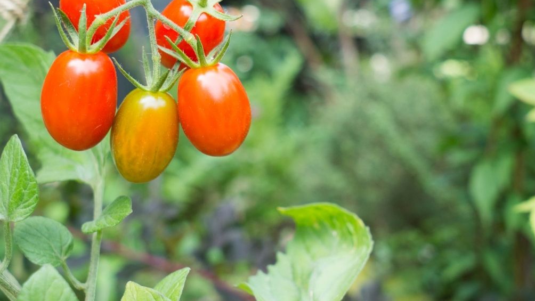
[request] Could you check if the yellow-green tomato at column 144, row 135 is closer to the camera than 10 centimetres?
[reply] No
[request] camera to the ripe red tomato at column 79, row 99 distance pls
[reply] Approx. 29.7 centimetres
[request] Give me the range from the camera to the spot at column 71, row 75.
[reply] Approx. 29.4 centimetres
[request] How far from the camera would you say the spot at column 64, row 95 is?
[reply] Approx. 29.6 centimetres
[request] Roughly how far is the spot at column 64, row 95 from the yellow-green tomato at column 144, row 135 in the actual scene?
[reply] Approx. 3.5 centimetres
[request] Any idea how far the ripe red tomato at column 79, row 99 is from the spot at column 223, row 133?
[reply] Approx. 6.1 centimetres
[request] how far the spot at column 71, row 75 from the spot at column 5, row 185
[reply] Approx. 4.8 centimetres
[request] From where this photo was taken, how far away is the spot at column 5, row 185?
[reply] Approx. 28.1 centimetres
